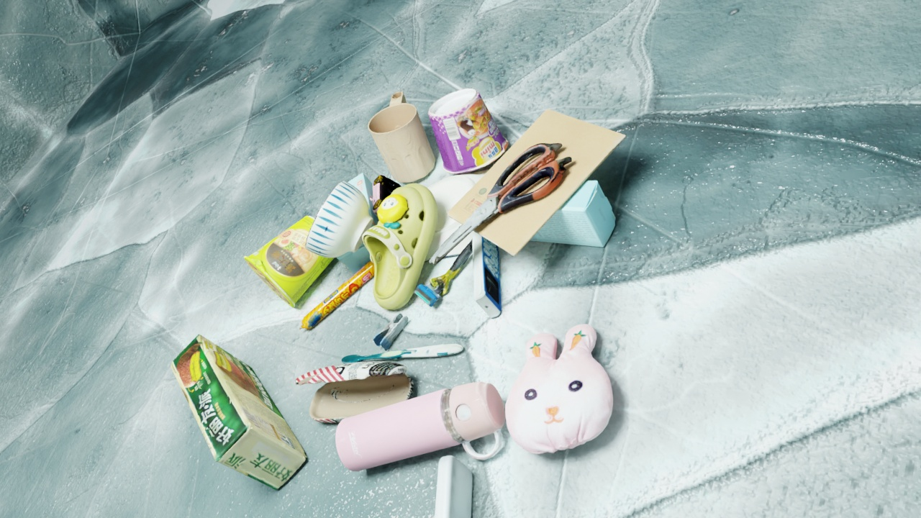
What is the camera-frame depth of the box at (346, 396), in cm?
86.2
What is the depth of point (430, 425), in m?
0.737
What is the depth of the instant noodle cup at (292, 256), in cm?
107.0
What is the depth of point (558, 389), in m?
0.698
